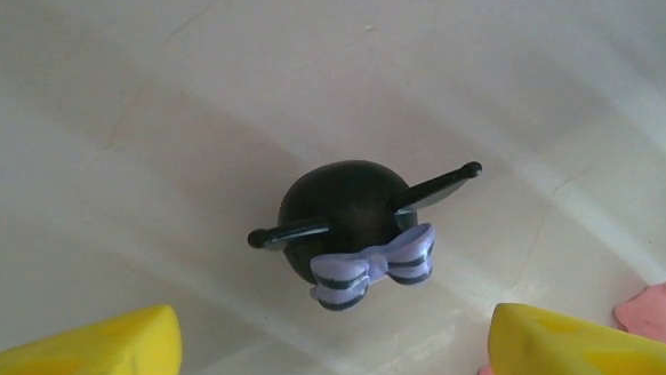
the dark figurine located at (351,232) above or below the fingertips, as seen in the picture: Above.
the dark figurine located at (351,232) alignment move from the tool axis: Right: 0 centimeters, up: 1 centimeter.
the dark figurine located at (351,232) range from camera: 11 centimeters.
